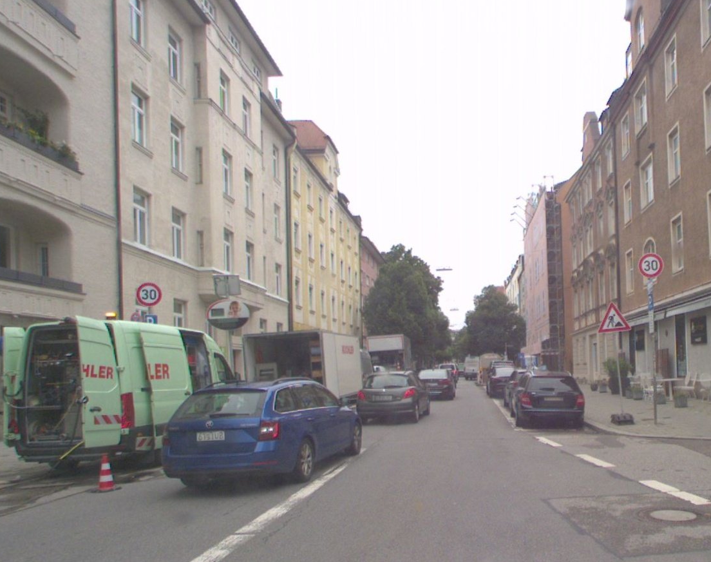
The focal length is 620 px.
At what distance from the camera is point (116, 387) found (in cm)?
1101

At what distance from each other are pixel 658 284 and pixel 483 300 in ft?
178

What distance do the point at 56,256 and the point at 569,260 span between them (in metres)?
38.5

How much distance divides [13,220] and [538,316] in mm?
45322

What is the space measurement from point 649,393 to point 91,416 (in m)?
17.2

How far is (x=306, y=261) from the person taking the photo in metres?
46.4

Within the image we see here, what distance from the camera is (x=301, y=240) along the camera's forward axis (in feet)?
149

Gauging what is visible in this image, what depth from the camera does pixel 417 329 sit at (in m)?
60.2

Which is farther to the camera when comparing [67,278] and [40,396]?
[67,278]

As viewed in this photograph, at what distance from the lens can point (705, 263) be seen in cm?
1918

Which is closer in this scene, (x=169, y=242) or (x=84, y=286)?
(x=84, y=286)

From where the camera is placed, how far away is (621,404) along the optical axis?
19.7 metres

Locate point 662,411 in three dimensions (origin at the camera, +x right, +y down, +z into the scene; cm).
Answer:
(855, 351, 1581)

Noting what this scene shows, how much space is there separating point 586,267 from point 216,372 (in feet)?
100

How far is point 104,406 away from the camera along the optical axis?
1065 centimetres

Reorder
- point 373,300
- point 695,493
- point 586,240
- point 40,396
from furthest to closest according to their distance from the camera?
point 373,300
point 586,240
point 40,396
point 695,493

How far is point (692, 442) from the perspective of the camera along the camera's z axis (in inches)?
417

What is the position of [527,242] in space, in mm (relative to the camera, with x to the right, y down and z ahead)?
(18392, -4047, 64389)

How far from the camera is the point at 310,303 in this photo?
4786cm

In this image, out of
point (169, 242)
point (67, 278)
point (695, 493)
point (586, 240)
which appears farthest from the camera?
point (586, 240)

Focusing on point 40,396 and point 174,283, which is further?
point 174,283

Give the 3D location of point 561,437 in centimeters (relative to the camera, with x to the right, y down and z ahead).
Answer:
(439, 325, 1240)

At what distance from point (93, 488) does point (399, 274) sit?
5433 centimetres
